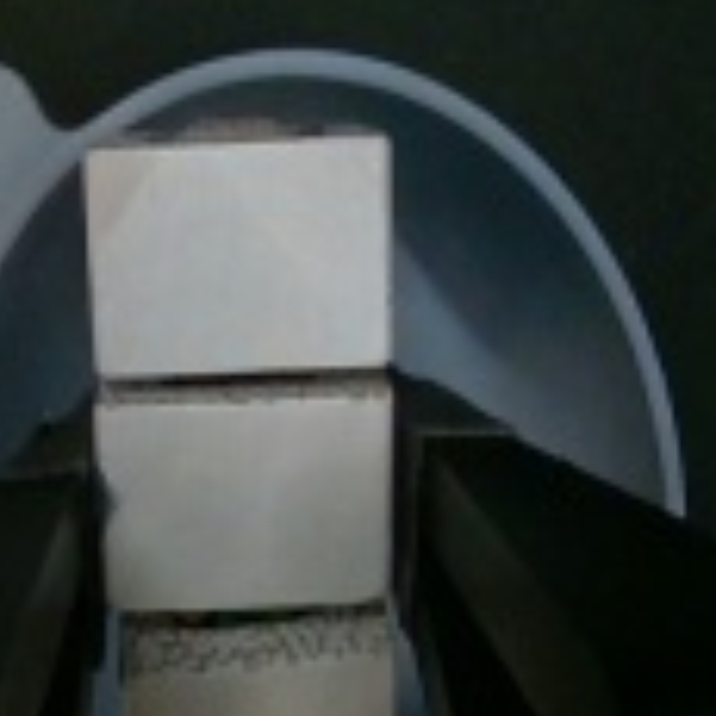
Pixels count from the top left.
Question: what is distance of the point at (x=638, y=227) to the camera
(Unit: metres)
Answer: 0.209 metres

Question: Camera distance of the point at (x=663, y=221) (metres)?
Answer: 0.208 metres

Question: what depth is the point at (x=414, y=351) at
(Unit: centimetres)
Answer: 20.2 centimetres

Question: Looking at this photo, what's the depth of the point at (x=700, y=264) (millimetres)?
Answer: 210 millimetres

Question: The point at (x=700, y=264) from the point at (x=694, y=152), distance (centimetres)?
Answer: 1.7 centimetres

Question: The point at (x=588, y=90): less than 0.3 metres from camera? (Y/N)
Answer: Y

